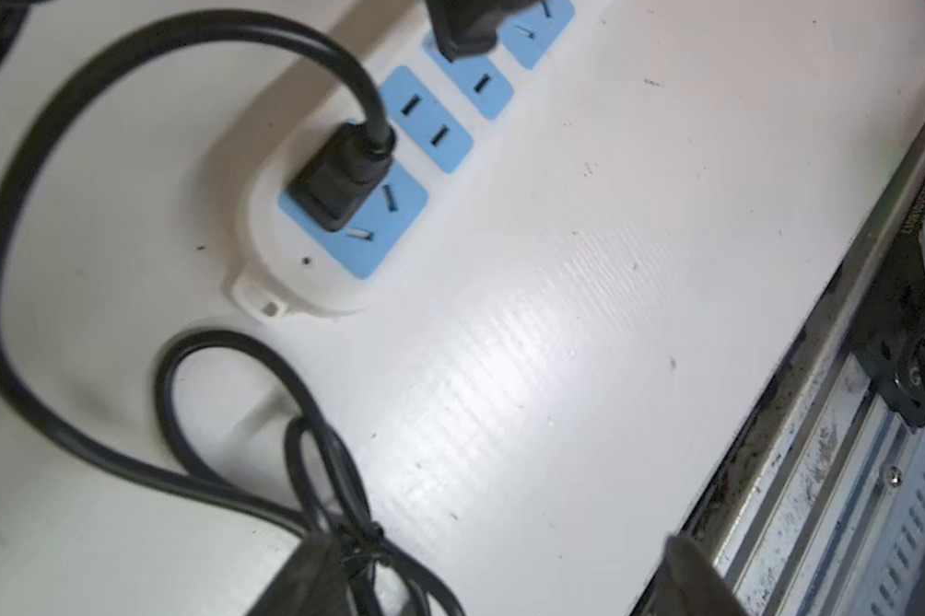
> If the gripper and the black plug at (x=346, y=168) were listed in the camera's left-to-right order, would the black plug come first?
yes
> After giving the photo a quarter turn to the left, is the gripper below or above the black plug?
above
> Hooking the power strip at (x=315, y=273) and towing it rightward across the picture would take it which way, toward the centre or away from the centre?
toward the centre
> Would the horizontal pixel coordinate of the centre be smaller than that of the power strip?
no
